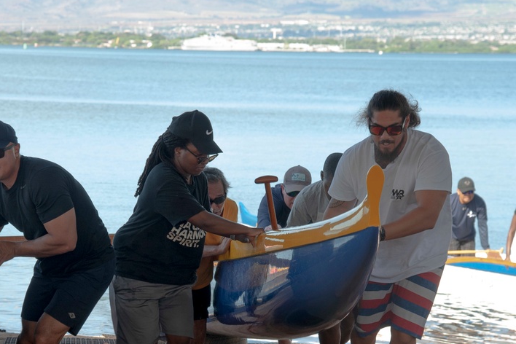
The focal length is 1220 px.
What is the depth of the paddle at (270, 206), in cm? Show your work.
Opposite edges: (265, 175), (268, 229)
Physical span ≈ 35.5 cm
Span in pixels = √((268 - 265)² + (229 - 175)²) = 54 px
Depth = focal length × physical span / span in pixels = 1220 × 35.5 / 54 = 802.0 cm
